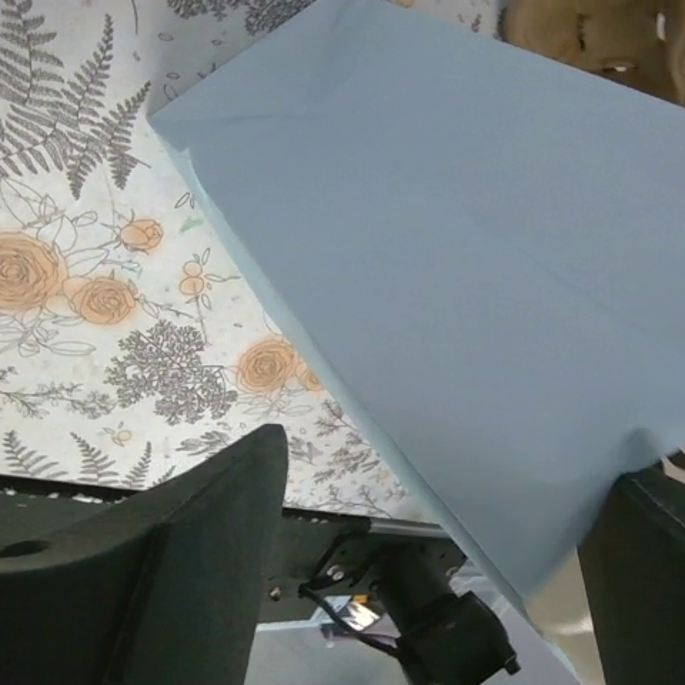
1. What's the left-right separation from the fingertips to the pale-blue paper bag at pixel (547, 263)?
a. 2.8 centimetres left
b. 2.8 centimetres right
b
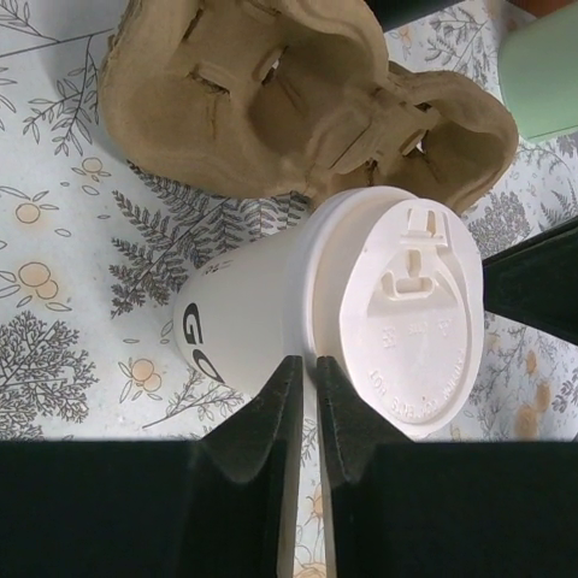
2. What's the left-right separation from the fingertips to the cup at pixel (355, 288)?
1.3 centimetres right
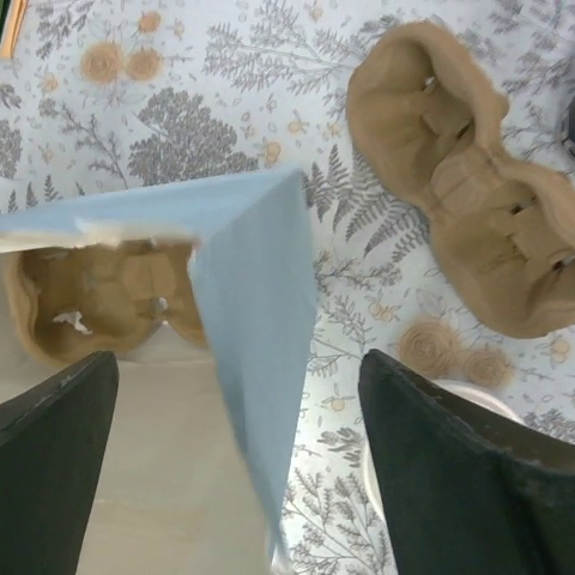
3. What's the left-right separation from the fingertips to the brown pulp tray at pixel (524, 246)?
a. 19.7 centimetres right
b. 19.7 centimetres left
a
